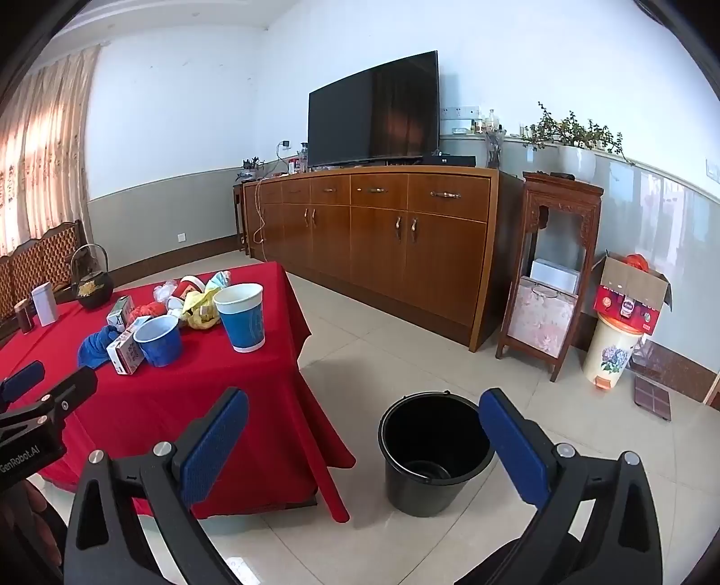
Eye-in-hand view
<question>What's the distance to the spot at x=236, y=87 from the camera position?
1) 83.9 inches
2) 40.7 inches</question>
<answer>1) 83.9 inches</answer>
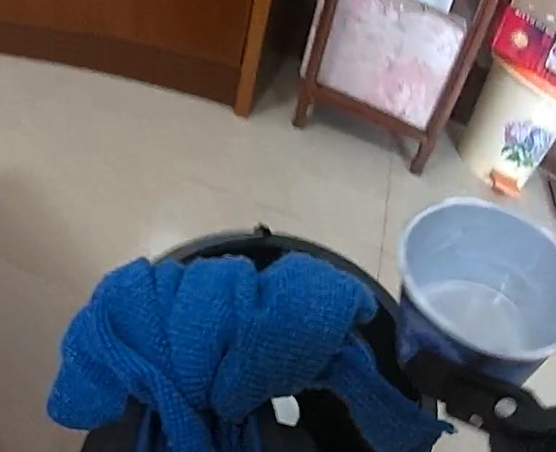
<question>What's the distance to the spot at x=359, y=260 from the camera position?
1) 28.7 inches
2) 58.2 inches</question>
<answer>1) 28.7 inches</answer>
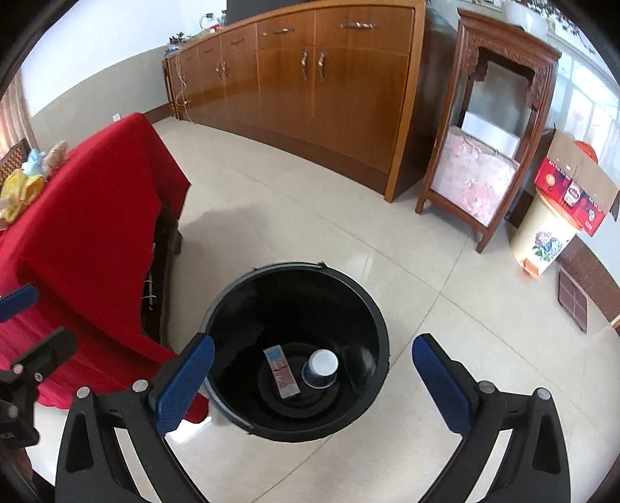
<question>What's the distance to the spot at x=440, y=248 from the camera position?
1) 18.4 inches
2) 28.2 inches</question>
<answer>2) 28.2 inches</answer>
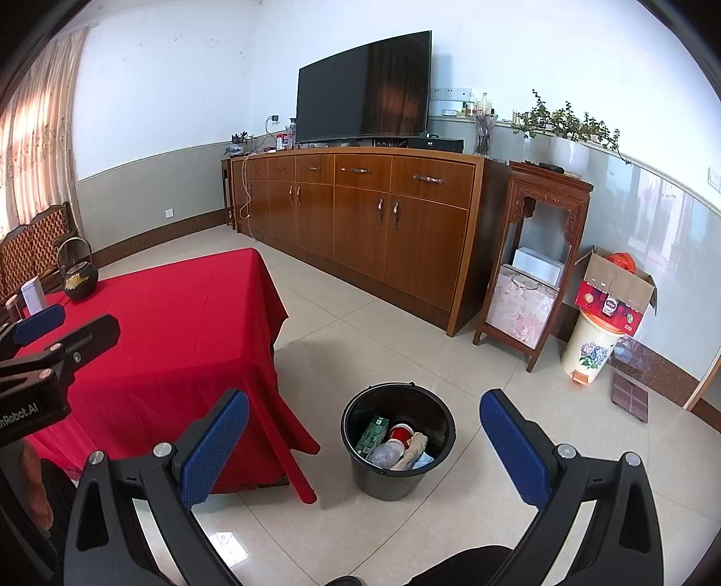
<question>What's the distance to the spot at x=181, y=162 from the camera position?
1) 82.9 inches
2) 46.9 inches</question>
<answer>1) 82.9 inches</answer>
